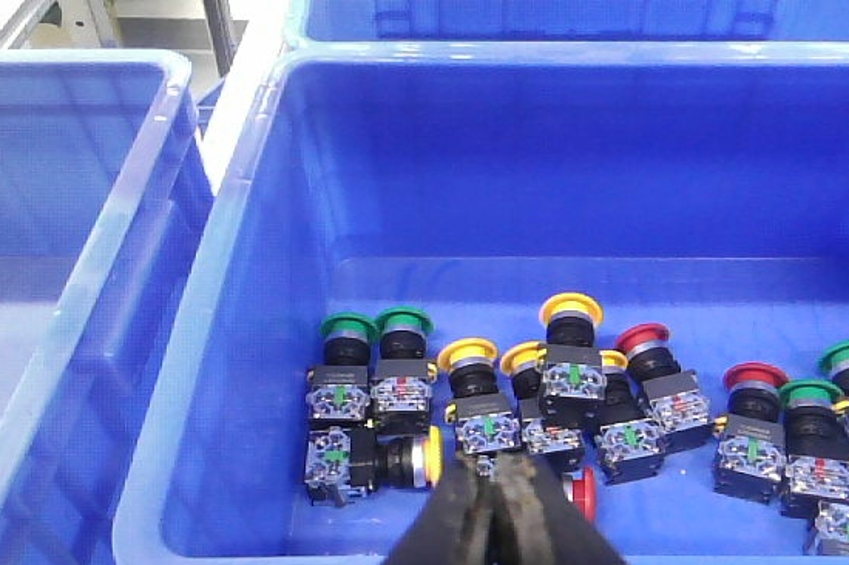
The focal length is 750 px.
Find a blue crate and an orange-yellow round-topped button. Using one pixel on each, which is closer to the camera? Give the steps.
Blue crate: at (62, 456), depth ≈ 30.5 cm
Orange-yellow round-topped button: at (562, 301), depth ≈ 46.2 cm
Depths: 30.5 < 46.2
Closer: blue crate
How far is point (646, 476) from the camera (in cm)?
44.3
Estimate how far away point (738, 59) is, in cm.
44.2
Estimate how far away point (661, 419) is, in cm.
44.1
